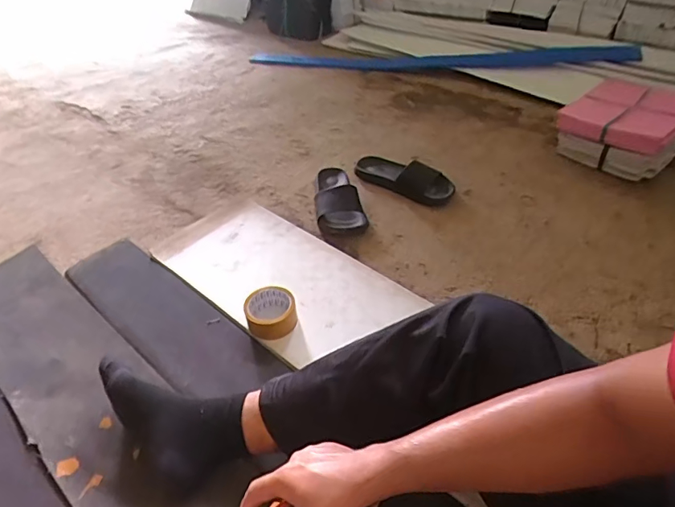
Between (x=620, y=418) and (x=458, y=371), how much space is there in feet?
0.653

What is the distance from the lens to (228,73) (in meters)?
1.760

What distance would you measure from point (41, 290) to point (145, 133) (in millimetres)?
671

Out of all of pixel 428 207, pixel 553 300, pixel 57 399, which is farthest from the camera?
pixel 428 207

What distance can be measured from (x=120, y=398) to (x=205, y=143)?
905 mm

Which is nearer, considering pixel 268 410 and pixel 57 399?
pixel 268 410

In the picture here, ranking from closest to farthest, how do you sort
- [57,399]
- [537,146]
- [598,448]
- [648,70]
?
[598,448]
[57,399]
[537,146]
[648,70]

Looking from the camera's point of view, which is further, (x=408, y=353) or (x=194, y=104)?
(x=194, y=104)

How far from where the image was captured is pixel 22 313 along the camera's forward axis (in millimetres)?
924

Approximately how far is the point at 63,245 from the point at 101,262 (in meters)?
0.165

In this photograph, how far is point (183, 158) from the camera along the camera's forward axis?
1.349m

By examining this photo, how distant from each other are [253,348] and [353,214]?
391mm

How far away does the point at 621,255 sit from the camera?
0.954 meters

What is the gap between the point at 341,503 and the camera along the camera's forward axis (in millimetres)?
456

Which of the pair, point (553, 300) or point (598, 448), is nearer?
point (598, 448)

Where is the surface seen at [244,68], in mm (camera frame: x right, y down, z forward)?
(-340, -674, 1739)

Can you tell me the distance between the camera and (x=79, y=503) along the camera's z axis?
0.642 metres

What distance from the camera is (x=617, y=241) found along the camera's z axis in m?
0.983

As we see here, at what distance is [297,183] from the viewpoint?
1215 mm

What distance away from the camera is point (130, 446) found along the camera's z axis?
2.290 feet

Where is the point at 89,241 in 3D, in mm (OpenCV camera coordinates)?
(-584, -27, 1104)

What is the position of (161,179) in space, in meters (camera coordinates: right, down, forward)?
(-0.476, -0.198, 1.271)

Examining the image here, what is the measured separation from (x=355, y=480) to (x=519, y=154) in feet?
3.268
